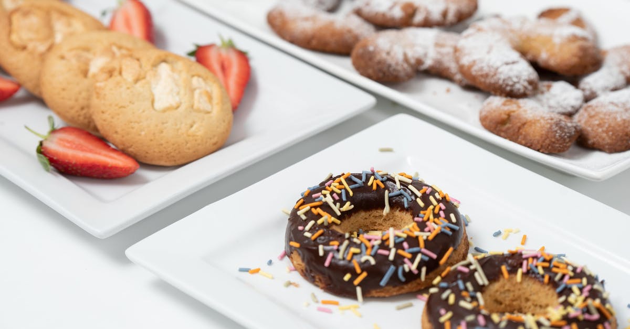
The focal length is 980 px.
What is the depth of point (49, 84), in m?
0.521
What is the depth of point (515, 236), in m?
0.434
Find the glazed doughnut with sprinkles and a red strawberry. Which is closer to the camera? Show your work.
Glazed doughnut with sprinkles: at (374, 234), depth ≈ 41.8 cm
Red strawberry: at (81, 154), depth ≈ 47.3 cm
Comparison: 41.8 < 47.3
Answer: glazed doughnut with sprinkles
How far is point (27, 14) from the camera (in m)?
0.560
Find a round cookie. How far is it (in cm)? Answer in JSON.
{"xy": [161, 108], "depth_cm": 49.0}
